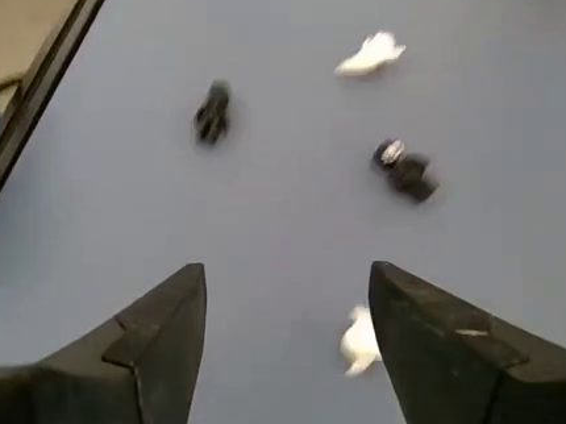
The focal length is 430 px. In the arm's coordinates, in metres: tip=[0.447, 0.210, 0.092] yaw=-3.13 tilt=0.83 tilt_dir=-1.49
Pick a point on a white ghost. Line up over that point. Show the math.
White ghost: at (378, 53)
Spot straight below the gripper: (287, 352)
Error right in the picture ~ 0.057 m
Error up in the picture ~ 0.159 m
Picture right, in the arm's axes = (cos(yaw), sin(yaw)) = (cos(-3.13), sin(-3.13)) = (-1.000, -0.012)
Picture up, in the arm's axes = (-sin(yaw), cos(yaw)) = (0.012, -1.000)
Move = error right * picture right + error up * picture up = 0.057 * (-1.000, -0.012) + 0.159 * (0.012, -1.000) = (-0.055, -0.160) m
Target = tip + move = (0.447, 0.210) + (-0.055, -0.160) = (0.392, 0.050) m
Length of the move = sqrt((-0.055)**2 + (-0.160)**2) = 0.169 m
Already lined up (within 0.02 m)? 0.169 >= 0.02, so no
